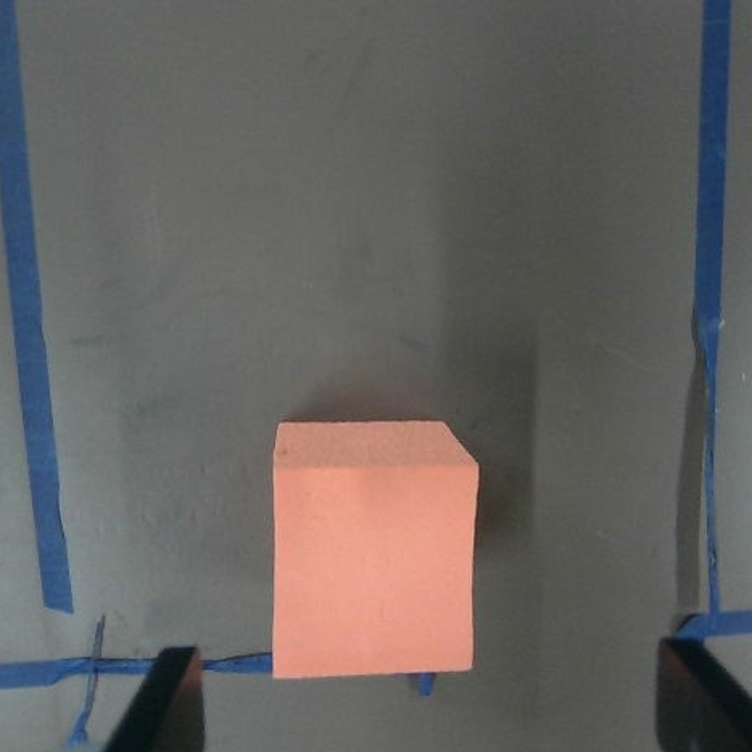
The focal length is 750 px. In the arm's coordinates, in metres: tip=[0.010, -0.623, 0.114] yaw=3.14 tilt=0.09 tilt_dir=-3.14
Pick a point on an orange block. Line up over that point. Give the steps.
Orange block: at (374, 506)
Spot straight below the gripper: (395, 574)
Offset right in the image ≈ -0.006 m
Offset up in the image ≈ 0.020 m
Image right, in the arm's axes = (cos(yaw), sin(yaw)) = (cos(3.14), sin(3.14)) = (-1.000, 0.002)
Image up, in the arm's axes = (-sin(yaw), cos(yaw)) = (-0.002, -1.000)
Move = offset right · image right + offset up · image up = -0.006 · (-1.000, 0.002) + 0.020 · (-0.002, -1.000) = (0.006, -0.020) m
New position = tip + move = (0.010, -0.623) + (0.006, -0.020) = (0.016, -0.643) m
Length of the move = √(0.006² + (-0.020)²) = 0.021 m
Lined up to begin with (within 0.02 m)? 0.021 ≥ 0.02, so no
